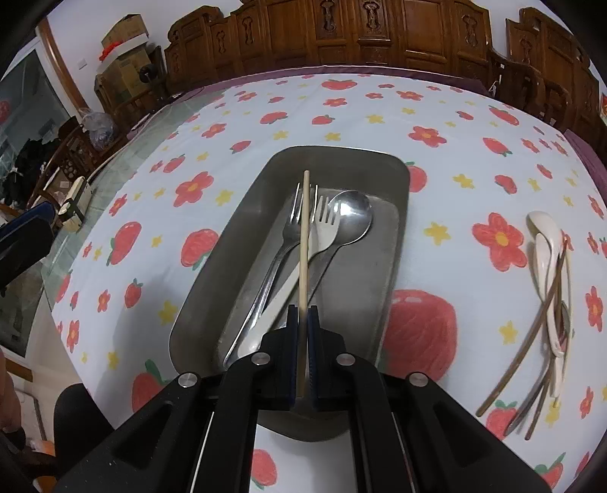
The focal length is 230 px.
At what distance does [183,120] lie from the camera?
51.3 cm

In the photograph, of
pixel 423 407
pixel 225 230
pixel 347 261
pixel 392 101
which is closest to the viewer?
pixel 423 407

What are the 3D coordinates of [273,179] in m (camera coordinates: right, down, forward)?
(-0.026, -0.071, 0.206)

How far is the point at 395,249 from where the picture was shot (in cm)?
18.7

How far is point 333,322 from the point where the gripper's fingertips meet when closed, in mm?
45

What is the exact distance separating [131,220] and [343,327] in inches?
13.96

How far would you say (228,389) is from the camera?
0.200 ft

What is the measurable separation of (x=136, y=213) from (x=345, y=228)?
1.099 feet

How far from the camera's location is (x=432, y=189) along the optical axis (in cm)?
21.4

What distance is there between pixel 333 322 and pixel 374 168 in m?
0.13

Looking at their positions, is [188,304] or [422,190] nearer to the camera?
[188,304]

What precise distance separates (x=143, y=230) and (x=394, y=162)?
1.068 ft

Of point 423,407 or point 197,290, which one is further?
point 197,290

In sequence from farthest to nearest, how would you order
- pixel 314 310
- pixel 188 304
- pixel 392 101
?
pixel 392 101, pixel 188 304, pixel 314 310

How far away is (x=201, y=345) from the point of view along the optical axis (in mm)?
150

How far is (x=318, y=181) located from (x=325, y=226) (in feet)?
0.18

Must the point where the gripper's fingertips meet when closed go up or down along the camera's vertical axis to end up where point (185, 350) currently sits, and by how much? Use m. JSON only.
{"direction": "down", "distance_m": 0.027}

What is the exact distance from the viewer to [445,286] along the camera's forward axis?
16.2 centimetres

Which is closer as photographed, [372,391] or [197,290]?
[372,391]

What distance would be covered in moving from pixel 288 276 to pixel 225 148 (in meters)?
0.27

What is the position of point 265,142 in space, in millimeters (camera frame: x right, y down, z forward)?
(-55, -170, 319)

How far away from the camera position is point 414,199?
21.2 cm

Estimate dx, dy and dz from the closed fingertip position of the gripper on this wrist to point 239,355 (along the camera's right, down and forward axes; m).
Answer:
(-0.046, 0.036, 0.026)

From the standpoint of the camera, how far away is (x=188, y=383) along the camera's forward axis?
6.2cm

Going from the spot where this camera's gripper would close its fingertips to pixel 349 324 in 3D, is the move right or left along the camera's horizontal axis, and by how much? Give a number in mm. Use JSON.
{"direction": "right", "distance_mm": 34}

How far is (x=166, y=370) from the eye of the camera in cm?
16.9

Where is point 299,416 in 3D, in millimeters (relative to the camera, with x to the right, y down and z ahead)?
(-2, 111, 134)
